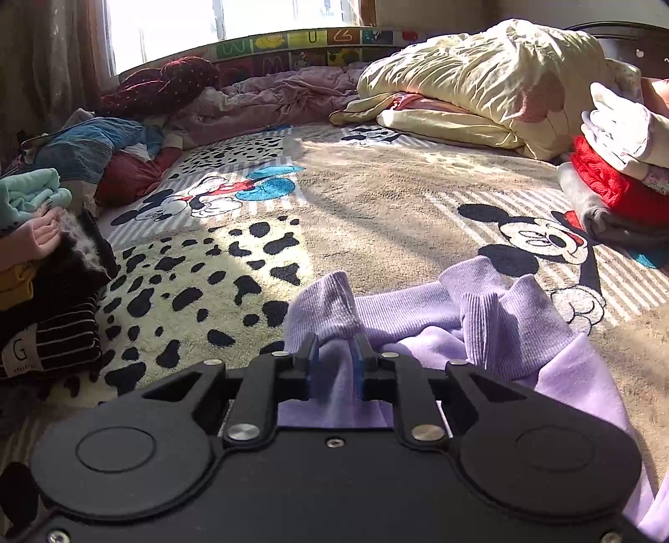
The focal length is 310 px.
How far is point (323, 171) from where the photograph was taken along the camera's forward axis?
0.527 meters

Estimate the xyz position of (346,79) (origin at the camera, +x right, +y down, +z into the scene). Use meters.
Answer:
(0.041, -0.764, 1.090)

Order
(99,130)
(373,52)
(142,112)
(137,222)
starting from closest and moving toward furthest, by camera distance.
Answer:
1. (137,222)
2. (99,130)
3. (142,112)
4. (373,52)

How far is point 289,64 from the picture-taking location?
121.5cm

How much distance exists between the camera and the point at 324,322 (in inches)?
7.16

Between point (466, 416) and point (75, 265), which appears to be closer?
point (466, 416)

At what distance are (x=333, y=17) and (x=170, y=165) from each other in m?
1.139

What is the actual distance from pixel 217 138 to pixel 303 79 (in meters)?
0.424

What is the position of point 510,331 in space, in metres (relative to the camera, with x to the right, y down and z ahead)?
(0.106, 0.038, 0.166)

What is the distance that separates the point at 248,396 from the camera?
73 mm

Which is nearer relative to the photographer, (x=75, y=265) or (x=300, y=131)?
(x=75, y=265)

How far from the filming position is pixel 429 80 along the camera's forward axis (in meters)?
0.710

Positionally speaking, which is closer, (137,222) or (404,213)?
(404,213)

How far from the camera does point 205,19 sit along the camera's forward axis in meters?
1.055

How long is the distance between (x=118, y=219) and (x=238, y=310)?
42.9cm

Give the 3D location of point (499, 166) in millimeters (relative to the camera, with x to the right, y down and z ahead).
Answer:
(314, -197, 517)

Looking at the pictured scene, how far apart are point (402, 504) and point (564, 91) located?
83.8 cm

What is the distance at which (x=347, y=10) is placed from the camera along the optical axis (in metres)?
1.152

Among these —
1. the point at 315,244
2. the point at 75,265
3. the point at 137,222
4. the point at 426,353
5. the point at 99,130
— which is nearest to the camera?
the point at 426,353

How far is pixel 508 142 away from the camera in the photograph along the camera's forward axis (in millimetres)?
590

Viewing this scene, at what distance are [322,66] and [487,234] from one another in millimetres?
1252

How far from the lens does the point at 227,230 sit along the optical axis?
1.246 feet

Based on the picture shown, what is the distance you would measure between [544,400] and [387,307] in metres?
0.174
